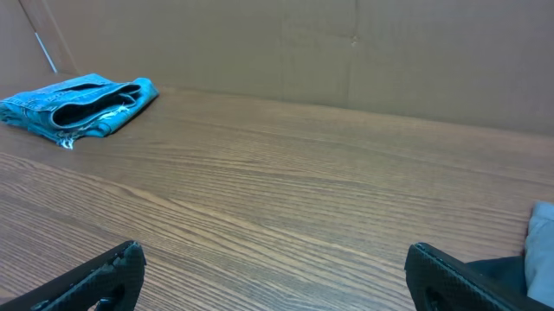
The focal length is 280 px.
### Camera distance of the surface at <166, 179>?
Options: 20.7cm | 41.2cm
41.2cm

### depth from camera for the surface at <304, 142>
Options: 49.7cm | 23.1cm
49.7cm

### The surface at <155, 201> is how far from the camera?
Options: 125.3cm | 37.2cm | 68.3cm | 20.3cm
37.2cm

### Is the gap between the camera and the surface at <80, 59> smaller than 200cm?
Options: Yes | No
Yes

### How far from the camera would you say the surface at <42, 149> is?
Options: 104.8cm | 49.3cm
49.3cm

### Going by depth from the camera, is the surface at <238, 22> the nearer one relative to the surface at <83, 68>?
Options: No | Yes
Yes

